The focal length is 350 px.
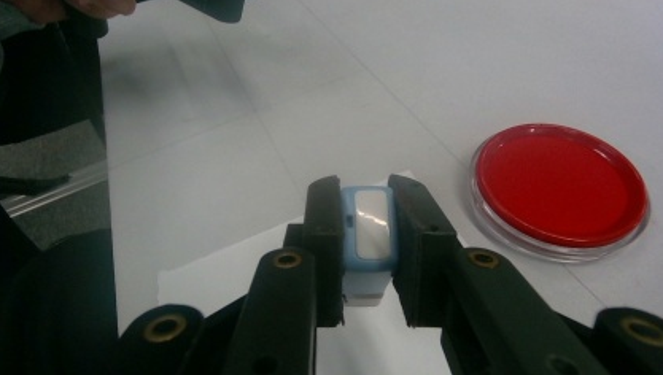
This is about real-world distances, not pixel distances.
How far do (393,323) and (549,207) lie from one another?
0.092 meters

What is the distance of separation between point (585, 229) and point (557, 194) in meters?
0.021

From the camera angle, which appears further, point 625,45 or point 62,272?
point 62,272

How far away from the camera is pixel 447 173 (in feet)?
0.646

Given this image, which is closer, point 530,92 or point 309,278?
point 309,278

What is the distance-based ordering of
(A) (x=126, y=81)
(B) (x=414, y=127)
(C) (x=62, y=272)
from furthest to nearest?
(A) (x=126, y=81)
(C) (x=62, y=272)
(B) (x=414, y=127)

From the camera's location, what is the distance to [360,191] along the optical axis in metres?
0.094

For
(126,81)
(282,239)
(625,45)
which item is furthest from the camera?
(126,81)

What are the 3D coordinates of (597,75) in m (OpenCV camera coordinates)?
(0.180, -0.076, 0.232)

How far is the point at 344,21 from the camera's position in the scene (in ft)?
1.025

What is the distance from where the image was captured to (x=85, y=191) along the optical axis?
1106 millimetres

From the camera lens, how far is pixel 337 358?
0.475 feet

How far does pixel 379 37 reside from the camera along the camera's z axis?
291 millimetres

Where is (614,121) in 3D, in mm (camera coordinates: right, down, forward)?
(171, -40, 206)

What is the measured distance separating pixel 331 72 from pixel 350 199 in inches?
7.85

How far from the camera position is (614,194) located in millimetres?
162

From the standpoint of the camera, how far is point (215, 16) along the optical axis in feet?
0.673

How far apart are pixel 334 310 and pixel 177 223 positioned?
0.148 metres

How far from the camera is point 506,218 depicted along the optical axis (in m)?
0.161

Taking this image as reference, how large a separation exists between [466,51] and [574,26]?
90 millimetres

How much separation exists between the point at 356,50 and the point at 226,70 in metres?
0.109

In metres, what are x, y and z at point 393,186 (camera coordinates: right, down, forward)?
(0.017, 0.000, 0.097)

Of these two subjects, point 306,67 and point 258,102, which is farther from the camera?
point 306,67
